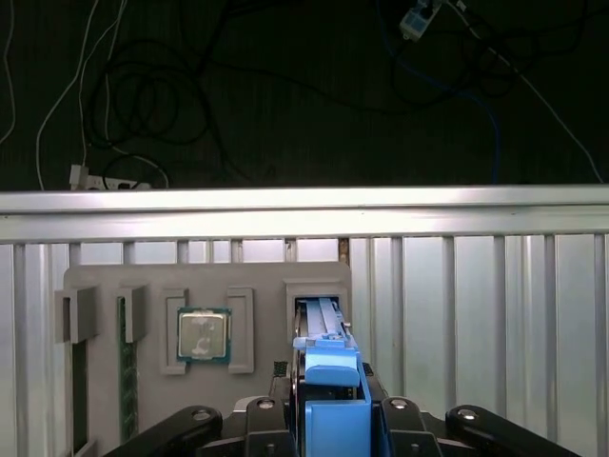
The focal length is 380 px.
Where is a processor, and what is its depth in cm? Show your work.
Location: (202, 335)
Opposite edges: (204, 308), (204, 361)
Span in the image = 361 - 308 = 53 px
Physical span ≈ 3.6 cm
Distance from the camera = focal length · physical span / span in the image = 380 · 3.6 / 53 = 25.8 cm
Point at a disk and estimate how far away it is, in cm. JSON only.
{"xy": [328, 382], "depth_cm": 12.9}
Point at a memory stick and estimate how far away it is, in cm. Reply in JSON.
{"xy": [125, 362], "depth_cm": 25.0}
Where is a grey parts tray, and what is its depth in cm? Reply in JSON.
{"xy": [106, 276], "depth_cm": 26.8}
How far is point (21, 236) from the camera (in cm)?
27.5
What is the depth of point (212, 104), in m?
1.113
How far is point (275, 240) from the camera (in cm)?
28.2
